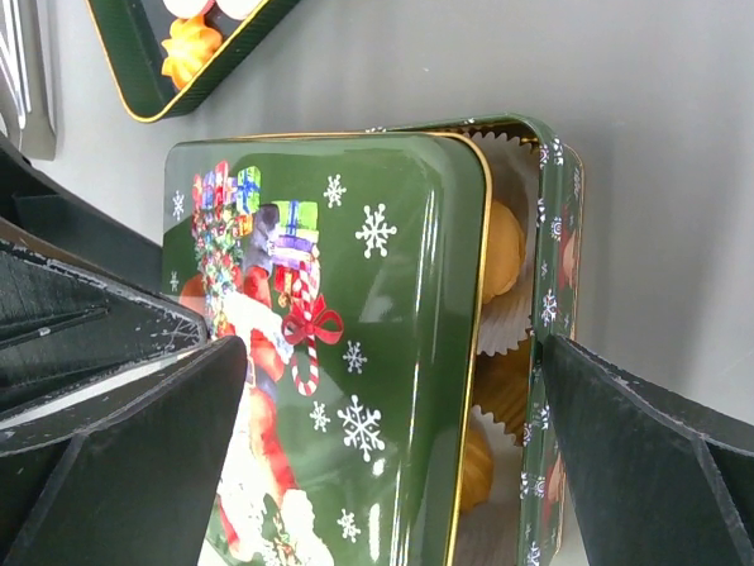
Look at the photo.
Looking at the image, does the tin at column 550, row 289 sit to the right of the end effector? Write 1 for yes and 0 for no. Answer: 1
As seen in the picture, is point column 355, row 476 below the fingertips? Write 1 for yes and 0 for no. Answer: 1.
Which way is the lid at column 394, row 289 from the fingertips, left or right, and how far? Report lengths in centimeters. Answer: 0.1cm right.
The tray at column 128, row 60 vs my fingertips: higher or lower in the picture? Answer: Higher.
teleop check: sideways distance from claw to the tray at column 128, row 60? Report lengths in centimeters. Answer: 16.5cm left.
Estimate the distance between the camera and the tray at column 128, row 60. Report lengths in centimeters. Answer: 30.1cm.
